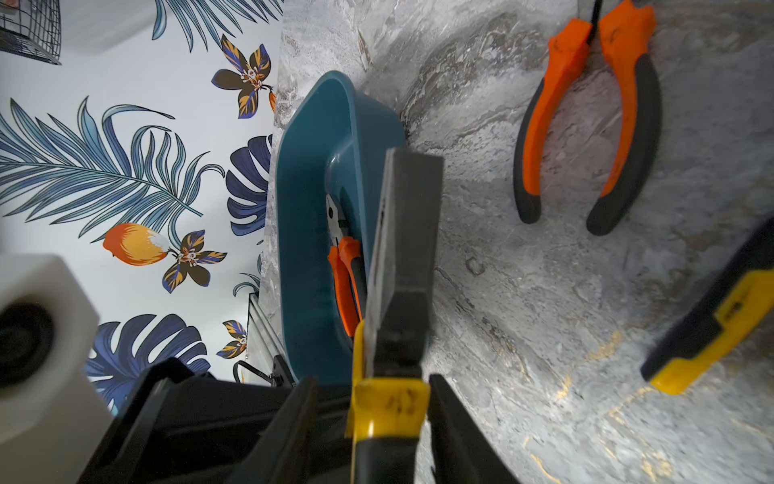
Aim at the long-nosed pliers @ (630, 116) image vertical direction:
Up
the long-nosed pliers @ (630, 116) left-right relation to gripper:
Right
lateral move to align with the orange pliers @ (341, 276):
Left by 39 mm
